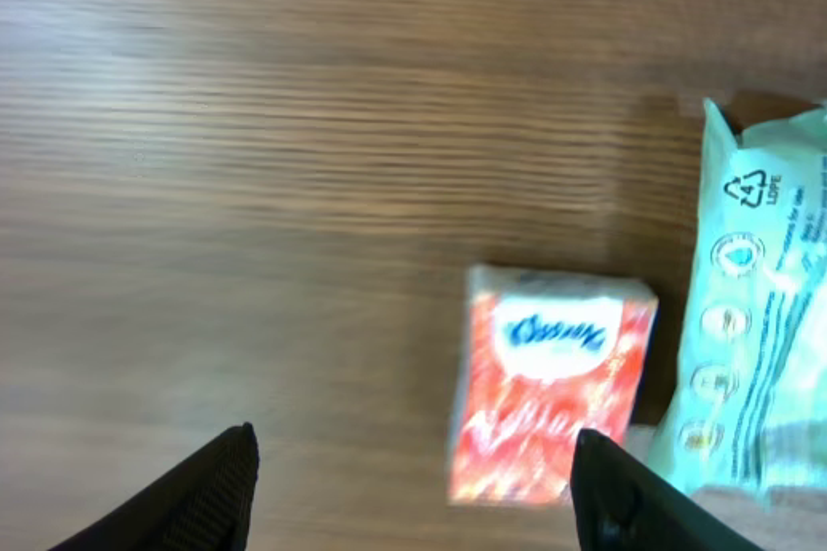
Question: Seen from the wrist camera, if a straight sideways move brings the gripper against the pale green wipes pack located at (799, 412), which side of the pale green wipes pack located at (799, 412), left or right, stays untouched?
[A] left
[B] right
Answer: B

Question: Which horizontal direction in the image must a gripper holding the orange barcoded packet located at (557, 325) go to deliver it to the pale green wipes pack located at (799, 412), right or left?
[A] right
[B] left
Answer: A

